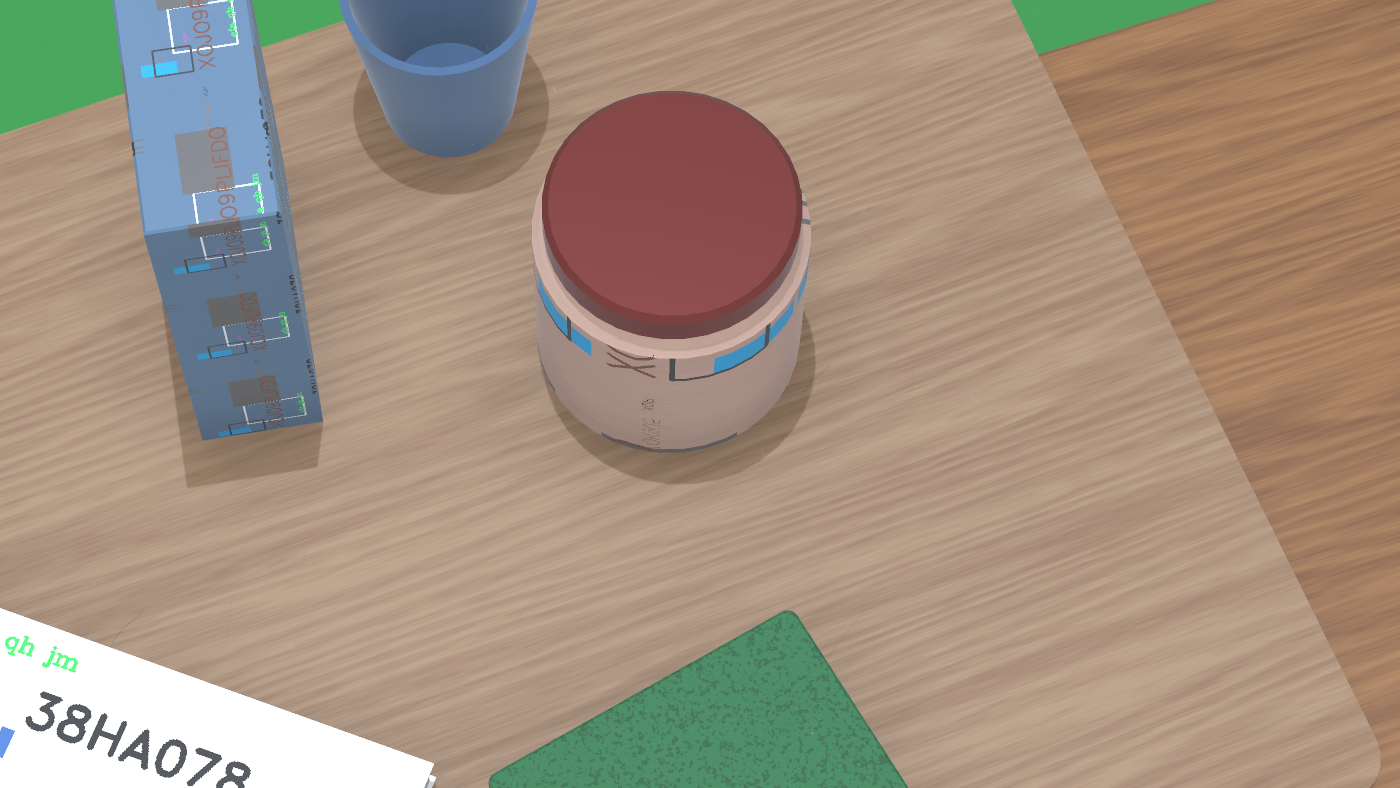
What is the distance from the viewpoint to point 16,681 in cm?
110.2

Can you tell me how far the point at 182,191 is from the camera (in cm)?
101.5

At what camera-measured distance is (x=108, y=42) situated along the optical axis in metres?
1.678

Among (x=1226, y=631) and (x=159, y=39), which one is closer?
(x=159, y=39)

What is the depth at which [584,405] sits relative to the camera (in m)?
1.136

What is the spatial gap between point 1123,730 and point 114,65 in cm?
76.6

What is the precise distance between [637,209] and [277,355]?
0.126 meters

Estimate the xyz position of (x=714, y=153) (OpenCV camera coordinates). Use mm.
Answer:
(5, -75, 1084)

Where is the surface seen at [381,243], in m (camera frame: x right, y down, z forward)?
(-0.108, -0.051, 1.183)

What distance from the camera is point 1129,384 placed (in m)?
1.168

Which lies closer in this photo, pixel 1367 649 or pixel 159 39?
pixel 159 39

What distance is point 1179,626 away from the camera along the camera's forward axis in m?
1.133

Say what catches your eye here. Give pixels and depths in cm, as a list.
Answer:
- box [218,211]: 101.3 cm
- jar [670,271]: 106.8 cm

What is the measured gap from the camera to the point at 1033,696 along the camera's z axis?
3.684ft

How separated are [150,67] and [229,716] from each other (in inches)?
8.29

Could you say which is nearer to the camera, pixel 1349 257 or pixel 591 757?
pixel 591 757

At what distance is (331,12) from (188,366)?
0.653 m

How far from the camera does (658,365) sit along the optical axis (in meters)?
1.083
